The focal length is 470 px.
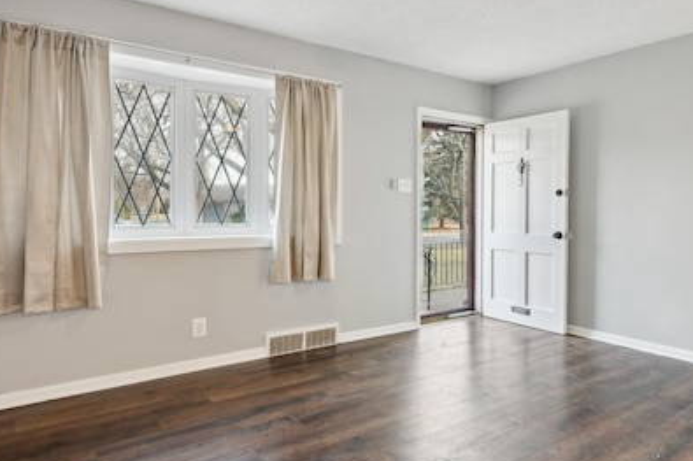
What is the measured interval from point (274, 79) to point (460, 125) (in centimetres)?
232

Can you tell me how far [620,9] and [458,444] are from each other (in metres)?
3.01

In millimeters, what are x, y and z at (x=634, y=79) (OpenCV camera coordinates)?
(2448, -1283, 3944)

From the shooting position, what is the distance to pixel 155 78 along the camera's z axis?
3374 mm

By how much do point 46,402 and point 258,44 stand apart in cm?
284

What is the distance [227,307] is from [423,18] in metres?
2.57

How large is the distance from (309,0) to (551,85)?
2.69 meters

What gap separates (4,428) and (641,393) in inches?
148

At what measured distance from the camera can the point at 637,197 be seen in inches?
155

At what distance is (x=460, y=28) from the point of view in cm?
354

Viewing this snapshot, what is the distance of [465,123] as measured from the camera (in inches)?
200

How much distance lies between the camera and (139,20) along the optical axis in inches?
124

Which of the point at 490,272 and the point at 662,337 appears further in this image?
the point at 490,272

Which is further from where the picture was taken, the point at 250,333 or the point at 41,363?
the point at 250,333

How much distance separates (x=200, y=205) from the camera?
11.8 feet

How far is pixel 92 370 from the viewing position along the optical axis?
306 cm

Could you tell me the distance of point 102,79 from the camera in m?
3.00

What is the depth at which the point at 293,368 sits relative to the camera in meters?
3.47

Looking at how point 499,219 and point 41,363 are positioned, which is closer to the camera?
point 41,363

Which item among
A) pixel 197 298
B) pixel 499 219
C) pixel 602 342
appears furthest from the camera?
pixel 499 219

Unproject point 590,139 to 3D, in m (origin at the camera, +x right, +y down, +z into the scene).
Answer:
(2.24, -0.84, 4.26)

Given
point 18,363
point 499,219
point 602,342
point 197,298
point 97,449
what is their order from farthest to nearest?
point 499,219 > point 602,342 > point 197,298 > point 18,363 > point 97,449

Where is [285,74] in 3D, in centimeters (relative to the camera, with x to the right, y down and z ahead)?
(-48, -124, 372)
